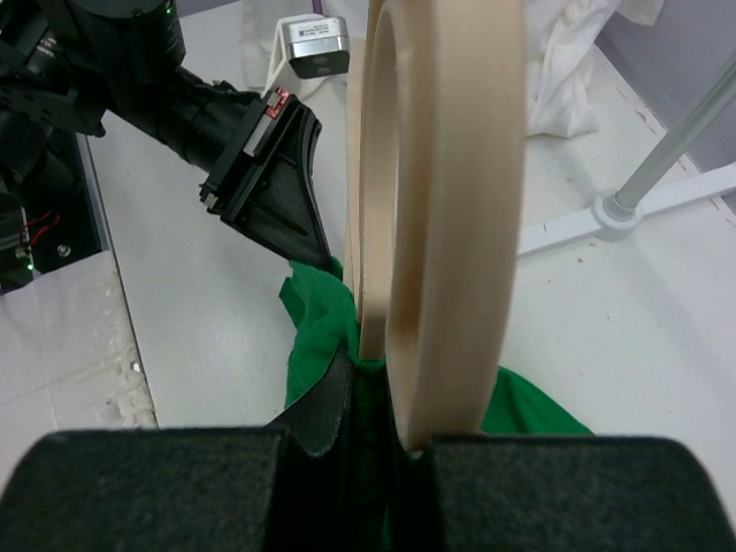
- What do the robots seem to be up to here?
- Handling a green cloth
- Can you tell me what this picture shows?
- Seen from a gripper's wrist camera, black jaws and a second black robot arm are at a piece of green cloth beside a beige, rounded object on a white table.
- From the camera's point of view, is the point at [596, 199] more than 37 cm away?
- Yes
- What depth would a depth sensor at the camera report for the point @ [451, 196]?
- About 5.2 cm
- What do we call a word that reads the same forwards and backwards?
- It's called a palindrome.
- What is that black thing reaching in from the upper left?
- A robot arm with a gripper
